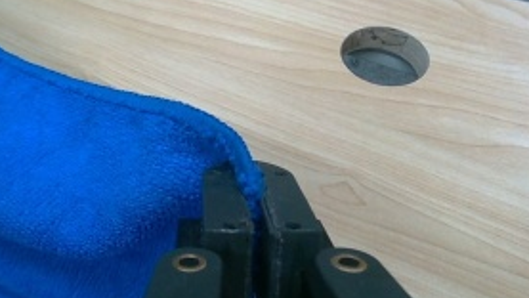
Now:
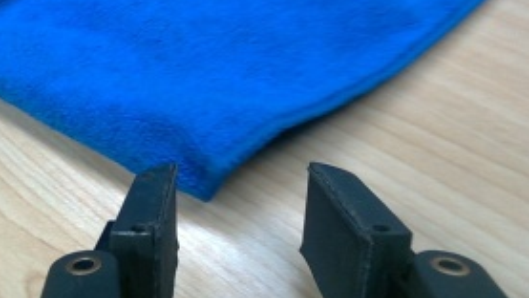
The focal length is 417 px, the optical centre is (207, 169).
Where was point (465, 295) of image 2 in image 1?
on the gripper
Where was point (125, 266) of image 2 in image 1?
on the gripper
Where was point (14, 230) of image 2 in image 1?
out of view
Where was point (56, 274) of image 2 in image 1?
on the gripper
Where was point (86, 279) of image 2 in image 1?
on the gripper
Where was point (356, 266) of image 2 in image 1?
on the gripper
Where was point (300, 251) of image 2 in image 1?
out of view
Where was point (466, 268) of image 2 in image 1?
on the gripper
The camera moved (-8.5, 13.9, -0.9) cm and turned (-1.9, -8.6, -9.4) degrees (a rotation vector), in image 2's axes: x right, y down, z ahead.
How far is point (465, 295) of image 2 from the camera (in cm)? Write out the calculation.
Match in image 1: it moves with the camera, so can't triangulate
Depth by eye ≈ 5.9 cm
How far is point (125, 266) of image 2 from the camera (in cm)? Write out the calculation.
Match in image 1: it moves with the camera, so can't triangulate
Depth by eye ≈ 7.2 cm
